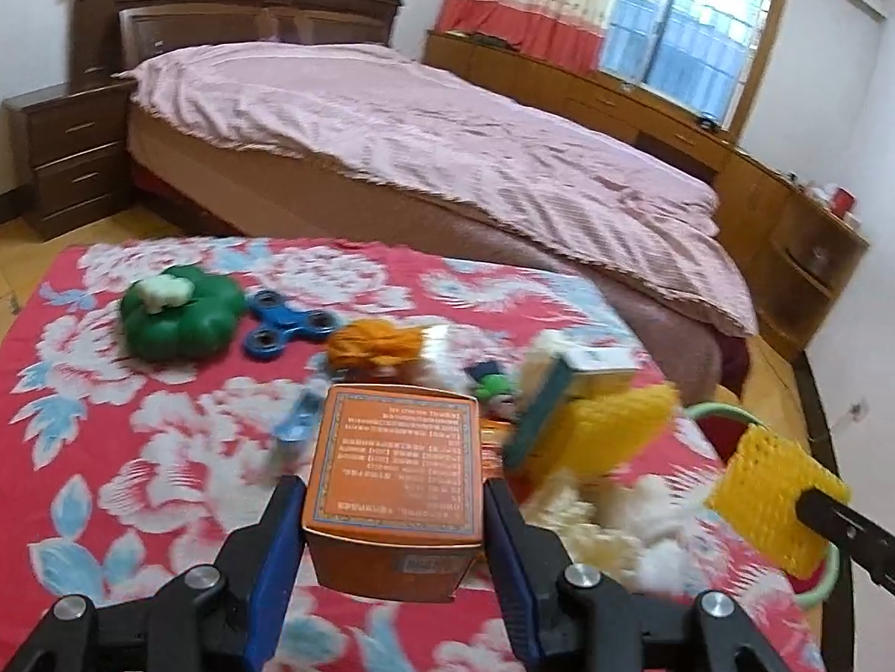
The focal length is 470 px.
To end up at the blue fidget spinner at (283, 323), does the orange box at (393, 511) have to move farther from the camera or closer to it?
farther

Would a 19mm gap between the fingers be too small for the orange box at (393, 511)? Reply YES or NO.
YES

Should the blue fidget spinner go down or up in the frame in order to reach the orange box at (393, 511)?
down

